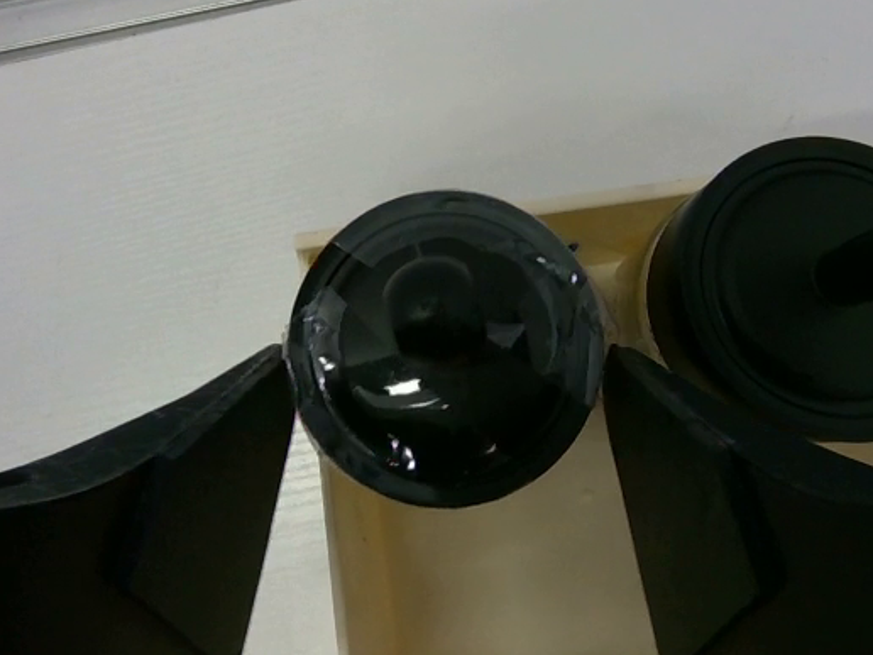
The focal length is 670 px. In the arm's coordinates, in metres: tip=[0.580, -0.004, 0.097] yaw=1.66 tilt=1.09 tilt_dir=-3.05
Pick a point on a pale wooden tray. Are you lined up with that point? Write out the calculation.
Pale wooden tray: at (339, 557)
Going straight down, the gripper lands at: (447, 359)
Gap right in the picture ≈ -0.026 m
Gap up in the picture ≈ -0.045 m
Picture right, in the arm's axes = (cos(yaw), sin(yaw)) = (cos(1.66), sin(1.66)) = (-0.089, 0.996)
Picture up, in the arm's axes = (-sin(yaw), cos(yaw)) = (-0.996, -0.089)
Move = gap right × picture right + gap up × picture up = -0.026 × (-0.089, 0.996) + (-0.045) × (-0.996, -0.089) = (0.047, -0.022) m
Goal = tip + move = (0.580, -0.004) + (0.047, -0.022) = (0.627, -0.026) m
Length of the move = √(0.047² + (-0.022)²) = 0.052 m
Lined up (within 0.02 m)? 0.052 ≥ 0.02, so no
